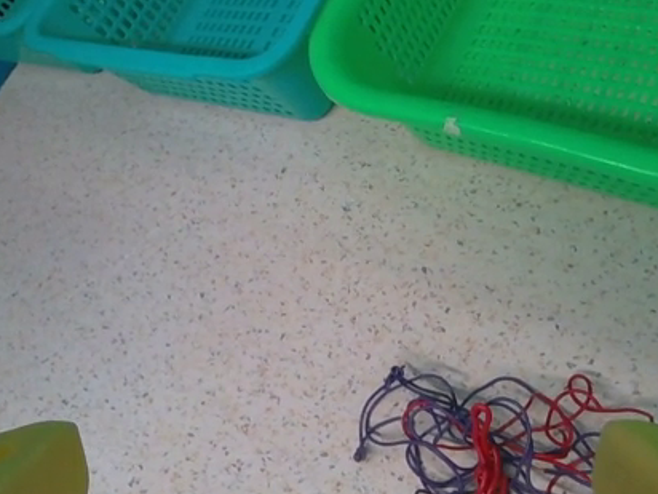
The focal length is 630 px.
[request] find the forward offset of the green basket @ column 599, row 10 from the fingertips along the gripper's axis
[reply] 35.4 cm
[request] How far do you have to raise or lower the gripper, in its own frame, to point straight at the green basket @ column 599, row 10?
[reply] up by 1.6 cm
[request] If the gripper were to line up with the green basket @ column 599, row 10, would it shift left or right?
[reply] right
